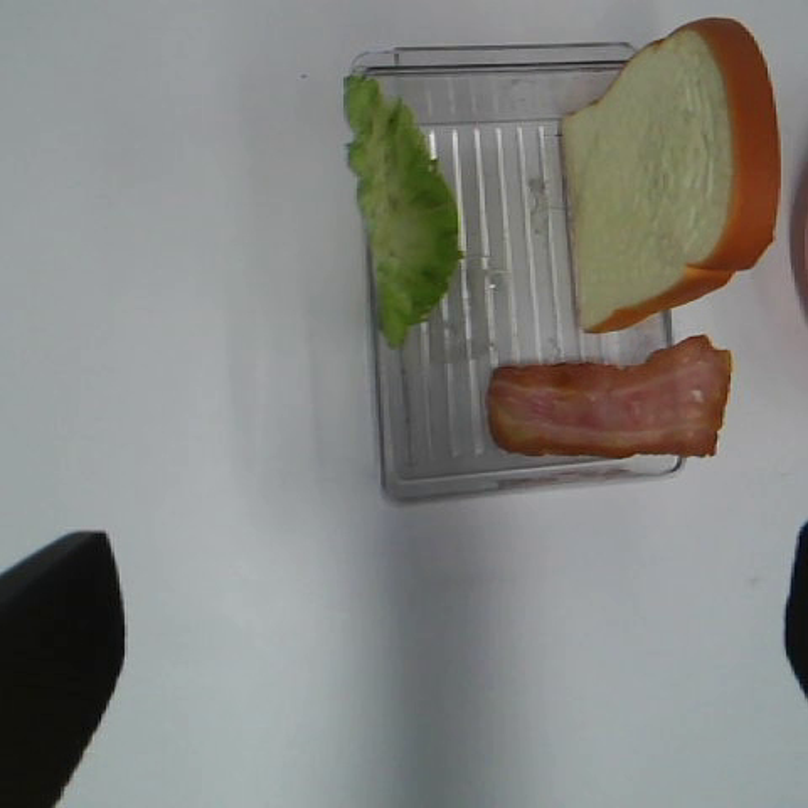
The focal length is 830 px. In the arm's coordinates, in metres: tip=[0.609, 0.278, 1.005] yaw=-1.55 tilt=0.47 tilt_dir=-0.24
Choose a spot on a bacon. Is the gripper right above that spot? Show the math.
Bacon: at (662, 404)
Going straight down, the gripper lands at: (366, 485)
Offset right in the image: about 0.127 m
Offset up in the image: about 0.038 m
Image right, in the arm's axes = (cos(yaw), sin(yaw)) = (cos(-1.55), sin(-1.55)) = (0.021, -1.000)
Image up, in the arm's axes = (-sin(yaw), cos(yaw)) = (1.000, 0.021)
Move = offset right * image right + offset up * image up = 0.127 * (0.021, -1.000) + 0.038 * (1.000, 0.021) = (0.041, -0.126) m
New position = tip + move = (0.609, 0.278) + (0.041, -0.126) = (0.650, 0.152) m
Length of the move = sqrt(0.041^2 + (-0.126)^2) = 0.133 m
Lined up (within 0.02 m)? 0.133 >= 0.02, so no
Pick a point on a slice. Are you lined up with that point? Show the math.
Slice: at (672, 159)
Going straight down, the gripper lands at: (366, 485)
Offset right in the image: about 0.109 m
Offset up in the image: about 0.130 m
Image right, in the arm's axes = (cos(yaw), sin(yaw)) = (cos(-1.55), sin(-1.55)) = (0.021, -1.000)
Image up, in the arm's axes = (-sin(yaw), cos(yaw)) = (1.000, 0.021)
Move = offset right * image right + offset up * image up = 0.109 * (0.021, -1.000) + 0.130 * (1.000, 0.021) = (0.132, -0.106) m
New position = tip + move = (0.609, 0.278) + (0.132, -0.106) = (0.741, 0.172) m
Length of the move = sqrt(0.132^2 + (-0.106)^2) = 0.169 m
Lined up (within 0.02 m)? 0.169 >= 0.02, so no
